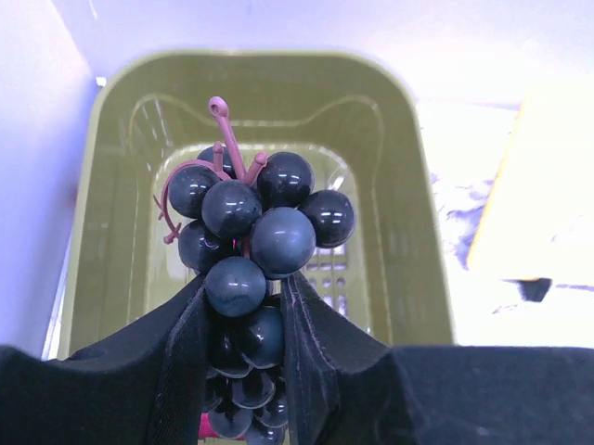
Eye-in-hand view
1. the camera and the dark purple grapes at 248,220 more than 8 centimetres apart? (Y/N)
Y
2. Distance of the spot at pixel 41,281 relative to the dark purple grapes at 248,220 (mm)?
Approx. 393 millimetres
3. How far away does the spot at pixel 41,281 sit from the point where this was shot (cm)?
Approx. 40.9 centimetres
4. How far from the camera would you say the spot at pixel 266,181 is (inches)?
Approx. 5.0 inches
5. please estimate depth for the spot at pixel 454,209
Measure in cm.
Approx. 51.3 centimetres
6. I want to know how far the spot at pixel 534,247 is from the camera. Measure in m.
Approx. 0.450 metres
